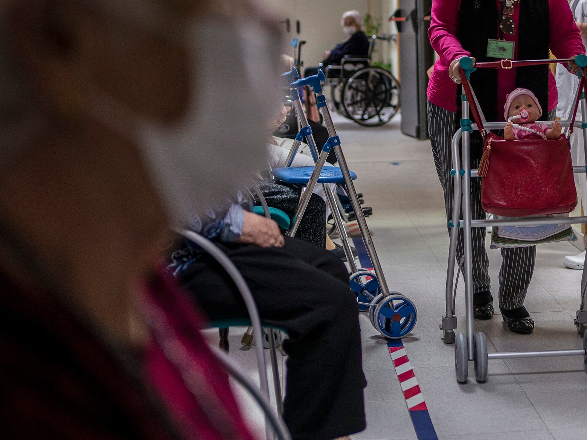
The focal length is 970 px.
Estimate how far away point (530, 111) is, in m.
3.11
